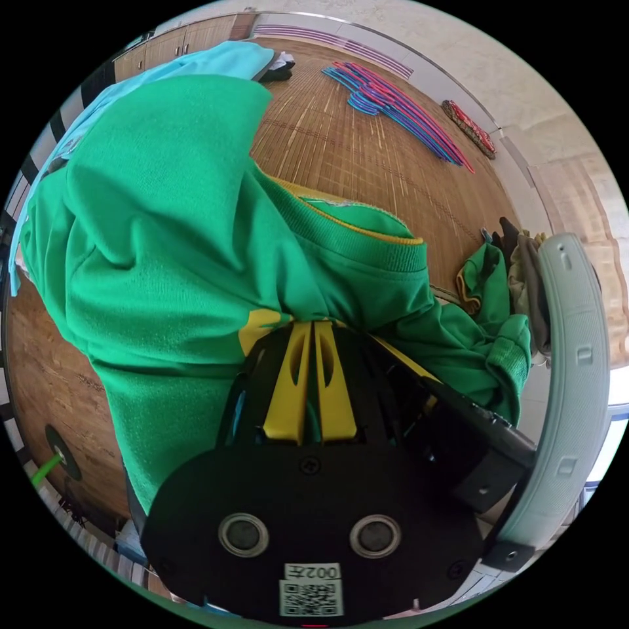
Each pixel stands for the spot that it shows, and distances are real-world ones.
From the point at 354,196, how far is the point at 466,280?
230 mm

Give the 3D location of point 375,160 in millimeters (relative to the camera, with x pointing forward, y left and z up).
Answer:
(235, -99, 268)

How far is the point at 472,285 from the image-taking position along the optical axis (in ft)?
0.82

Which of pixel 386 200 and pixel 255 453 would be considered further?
pixel 386 200

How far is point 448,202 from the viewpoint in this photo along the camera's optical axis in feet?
1.02

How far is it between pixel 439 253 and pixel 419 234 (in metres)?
0.05

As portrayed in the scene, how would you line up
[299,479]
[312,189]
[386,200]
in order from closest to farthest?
[299,479], [312,189], [386,200]

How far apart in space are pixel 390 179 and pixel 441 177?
0.843ft

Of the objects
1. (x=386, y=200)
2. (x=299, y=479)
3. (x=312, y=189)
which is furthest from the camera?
(x=386, y=200)

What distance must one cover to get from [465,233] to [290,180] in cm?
40.5

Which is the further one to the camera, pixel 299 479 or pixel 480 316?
pixel 480 316

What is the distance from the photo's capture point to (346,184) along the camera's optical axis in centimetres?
20.4

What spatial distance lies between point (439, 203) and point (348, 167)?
229 mm

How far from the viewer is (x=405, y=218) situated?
0.774 feet

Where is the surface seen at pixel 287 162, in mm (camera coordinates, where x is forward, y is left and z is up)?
(178, 37, 193)

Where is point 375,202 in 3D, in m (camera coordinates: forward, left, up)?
(0.217, -0.079, 0.161)

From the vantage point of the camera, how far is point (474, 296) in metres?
0.25

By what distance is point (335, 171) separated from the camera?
20.1 cm

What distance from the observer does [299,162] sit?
0.603 feet

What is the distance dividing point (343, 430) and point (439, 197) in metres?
0.46

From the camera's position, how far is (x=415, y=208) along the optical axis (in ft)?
0.82

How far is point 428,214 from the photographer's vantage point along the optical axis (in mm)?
264

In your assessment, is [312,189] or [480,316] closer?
[312,189]
